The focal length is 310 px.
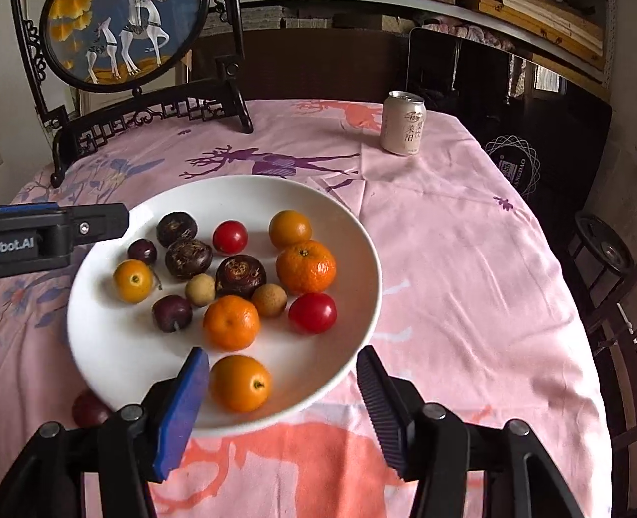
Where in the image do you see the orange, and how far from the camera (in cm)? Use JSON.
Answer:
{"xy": [240, 382], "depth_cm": 15.3}

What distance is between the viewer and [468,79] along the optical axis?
2.15m

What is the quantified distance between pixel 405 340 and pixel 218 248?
17.0cm

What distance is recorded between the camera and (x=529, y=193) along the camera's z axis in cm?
105.3

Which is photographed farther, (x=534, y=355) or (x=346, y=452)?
(x=534, y=355)

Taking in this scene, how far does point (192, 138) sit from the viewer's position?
0.46 meters

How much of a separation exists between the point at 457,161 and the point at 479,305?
0.897ft

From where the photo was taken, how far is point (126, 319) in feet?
0.70

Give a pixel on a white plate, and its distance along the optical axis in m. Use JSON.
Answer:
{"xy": [105, 348], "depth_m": 0.182}

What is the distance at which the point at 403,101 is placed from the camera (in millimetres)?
381

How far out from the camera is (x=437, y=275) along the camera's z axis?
263 millimetres

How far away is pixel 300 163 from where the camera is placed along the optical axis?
0.39 meters

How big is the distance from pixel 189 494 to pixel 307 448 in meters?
0.08

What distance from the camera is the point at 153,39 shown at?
14.30 inches

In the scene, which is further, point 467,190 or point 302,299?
point 467,190

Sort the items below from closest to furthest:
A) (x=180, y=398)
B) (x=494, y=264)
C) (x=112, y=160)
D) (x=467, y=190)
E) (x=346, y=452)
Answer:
(x=180, y=398) < (x=346, y=452) < (x=494, y=264) < (x=467, y=190) < (x=112, y=160)

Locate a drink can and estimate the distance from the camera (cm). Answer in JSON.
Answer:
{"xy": [404, 122], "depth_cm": 39.4}

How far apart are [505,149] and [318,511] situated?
1260 mm

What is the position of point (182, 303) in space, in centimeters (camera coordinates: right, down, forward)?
(-9.7, 3.1, 20.2)

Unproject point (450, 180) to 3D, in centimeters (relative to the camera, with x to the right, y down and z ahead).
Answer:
(17.9, -10.7, 37.7)
